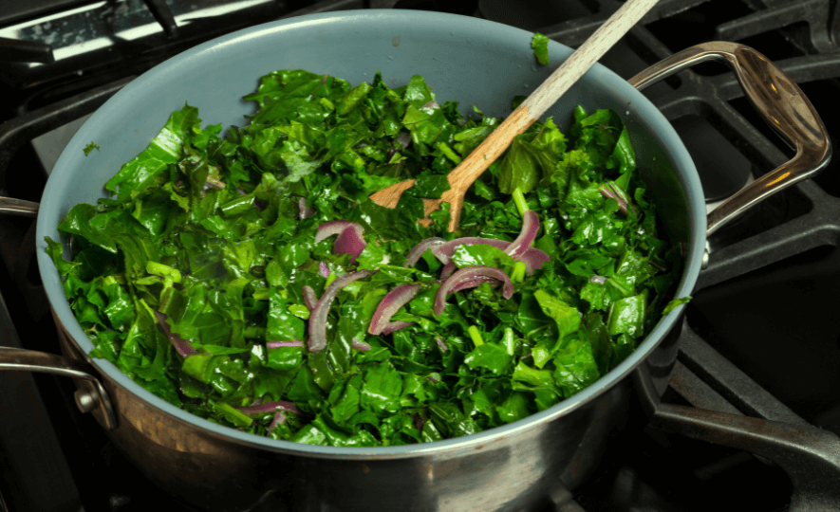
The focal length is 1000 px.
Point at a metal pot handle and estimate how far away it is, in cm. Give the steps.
Pixel: (773, 111)
Edge pixels: (704, 43), (801, 179)
Size in pixels = √((801 − 704)² + (179 − 43)²) = 167 px
Physical size ≈ 6.9 cm
Depth = focal length × physical size / size in pixels = 1000 × 6.9 / 167 = 41.3 cm
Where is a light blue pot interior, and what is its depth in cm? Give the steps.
Pixel: (355, 58)
Edge pixels: (70, 143), (673, 134)
Size in pixels = √((673 − 70)² + (143 − 134)²) = 603 px
Physical size ≈ 28.0 cm
Depth = focal length × physical size / size in pixels = 1000 × 28.0 / 603 = 46.4 cm
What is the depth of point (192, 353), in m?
0.398
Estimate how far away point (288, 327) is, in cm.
40.5
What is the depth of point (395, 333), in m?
0.415
